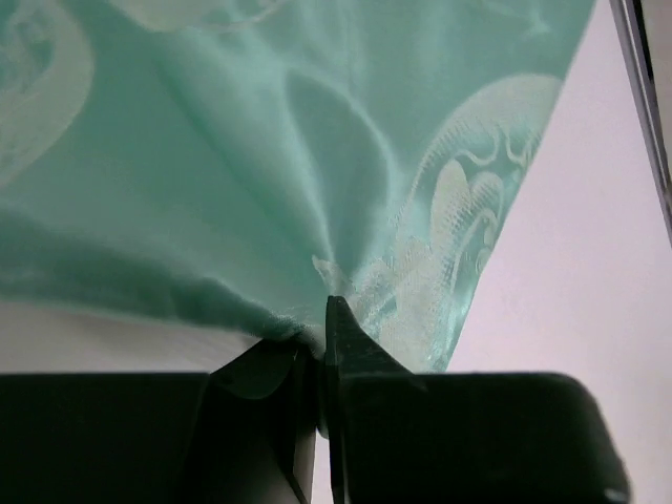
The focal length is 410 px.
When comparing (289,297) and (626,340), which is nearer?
(289,297)

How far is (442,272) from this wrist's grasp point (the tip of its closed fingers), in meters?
0.081

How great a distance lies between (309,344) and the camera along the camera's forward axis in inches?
4.13

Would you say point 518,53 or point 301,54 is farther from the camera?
point 518,53

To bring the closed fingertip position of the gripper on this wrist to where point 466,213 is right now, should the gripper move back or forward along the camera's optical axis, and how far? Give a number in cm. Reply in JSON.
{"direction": "forward", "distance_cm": 5.9}

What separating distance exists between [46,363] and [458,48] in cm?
19.6

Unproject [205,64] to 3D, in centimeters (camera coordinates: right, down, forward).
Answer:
(-4.0, -5.7, 12.1)

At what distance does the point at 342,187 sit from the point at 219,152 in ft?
0.160

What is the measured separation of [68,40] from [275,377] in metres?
0.100

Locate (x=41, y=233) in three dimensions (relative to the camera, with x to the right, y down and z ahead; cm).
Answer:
(-7.9, -0.6, 10.9)

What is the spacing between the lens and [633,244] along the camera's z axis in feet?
1.109

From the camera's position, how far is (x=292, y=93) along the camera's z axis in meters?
0.141

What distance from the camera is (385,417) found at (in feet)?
0.103

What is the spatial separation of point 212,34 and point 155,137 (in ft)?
0.116

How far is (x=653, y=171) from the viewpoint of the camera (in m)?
0.342

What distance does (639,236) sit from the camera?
1.128 feet

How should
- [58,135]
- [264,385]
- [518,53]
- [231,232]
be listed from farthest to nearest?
[518,53] → [231,232] → [58,135] → [264,385]

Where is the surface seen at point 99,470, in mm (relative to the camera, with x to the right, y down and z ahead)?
(-17, 15, 29)

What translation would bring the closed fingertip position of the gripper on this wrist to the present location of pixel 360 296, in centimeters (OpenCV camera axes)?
(1.5, -0.1, 1.6)

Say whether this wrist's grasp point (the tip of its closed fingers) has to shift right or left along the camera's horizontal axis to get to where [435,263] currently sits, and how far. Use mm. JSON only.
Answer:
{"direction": "right", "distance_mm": 53}

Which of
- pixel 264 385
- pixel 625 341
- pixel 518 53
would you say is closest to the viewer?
pixel 264 385

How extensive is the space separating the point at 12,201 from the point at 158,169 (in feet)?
0.119

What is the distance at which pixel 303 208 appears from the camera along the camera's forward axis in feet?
0.483

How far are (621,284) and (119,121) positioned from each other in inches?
15.01

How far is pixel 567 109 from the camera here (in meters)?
0.242

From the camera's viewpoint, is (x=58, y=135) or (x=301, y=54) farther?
(x=301, y=54)

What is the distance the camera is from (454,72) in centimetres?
18.3
